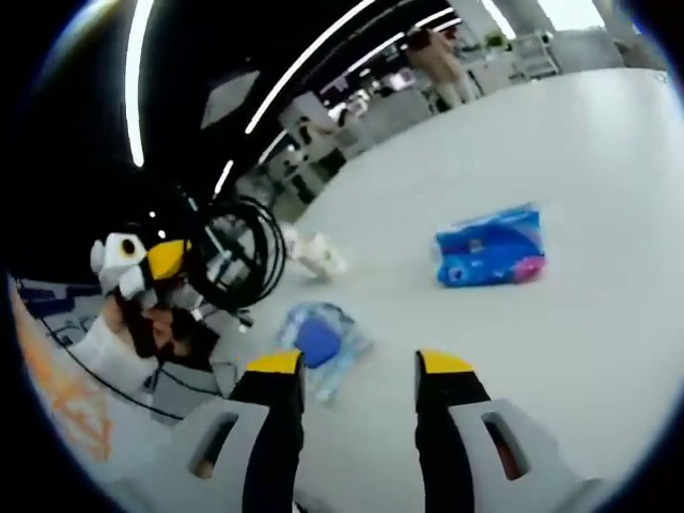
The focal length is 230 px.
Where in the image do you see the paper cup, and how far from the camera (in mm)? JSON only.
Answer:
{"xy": [319, 257], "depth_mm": 396}

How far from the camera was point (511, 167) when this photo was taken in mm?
291

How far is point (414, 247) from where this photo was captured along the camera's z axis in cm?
33.2

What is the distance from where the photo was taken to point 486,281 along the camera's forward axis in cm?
20.3

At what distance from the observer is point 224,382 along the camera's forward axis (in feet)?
1.39

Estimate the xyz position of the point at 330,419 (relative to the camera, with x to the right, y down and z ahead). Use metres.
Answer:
(-0.027, 0.194, 0.205)

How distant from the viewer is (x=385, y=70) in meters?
2.50

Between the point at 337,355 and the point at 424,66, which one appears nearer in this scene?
the point at 337,355

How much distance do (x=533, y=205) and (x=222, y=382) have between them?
0.72 metres

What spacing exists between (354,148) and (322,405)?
9.991 feet

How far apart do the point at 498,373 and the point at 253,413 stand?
18.0 cm

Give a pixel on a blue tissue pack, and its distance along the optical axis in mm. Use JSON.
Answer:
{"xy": [492, 248], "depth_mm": 217}

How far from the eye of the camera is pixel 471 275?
22.0 centimetres

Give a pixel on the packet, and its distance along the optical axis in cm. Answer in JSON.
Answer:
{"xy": [320, 342], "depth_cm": 30.4}

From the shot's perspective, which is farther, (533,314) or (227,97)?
(227,97)

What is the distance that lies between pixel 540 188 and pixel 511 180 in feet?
0.19

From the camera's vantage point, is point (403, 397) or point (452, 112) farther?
point (452, 112)

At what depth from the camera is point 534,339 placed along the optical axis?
132 millimetres

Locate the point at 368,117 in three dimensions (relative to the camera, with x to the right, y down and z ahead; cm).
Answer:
(7.7, -71.8, 107.3)

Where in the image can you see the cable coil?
(242, 250)

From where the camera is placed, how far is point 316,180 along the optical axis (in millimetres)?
4448
